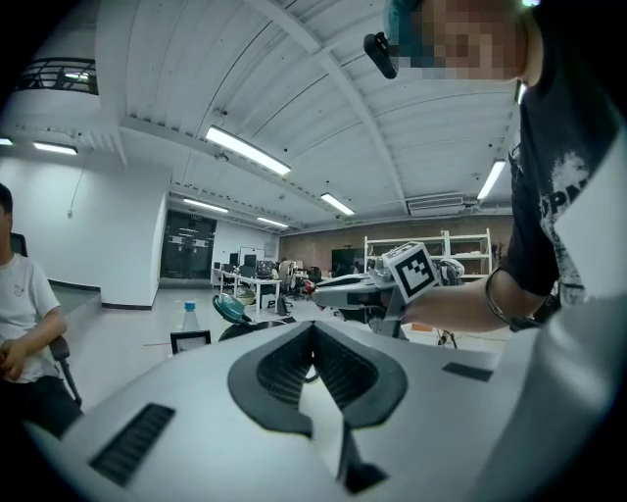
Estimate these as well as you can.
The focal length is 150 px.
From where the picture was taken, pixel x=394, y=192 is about 310 centimetres away.
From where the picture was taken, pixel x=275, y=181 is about 276 centimetres away.
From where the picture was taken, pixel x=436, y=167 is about 196 centimetres away.
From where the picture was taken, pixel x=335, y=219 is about 473 centimetres away.
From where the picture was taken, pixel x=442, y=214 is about 317 centimetres away.
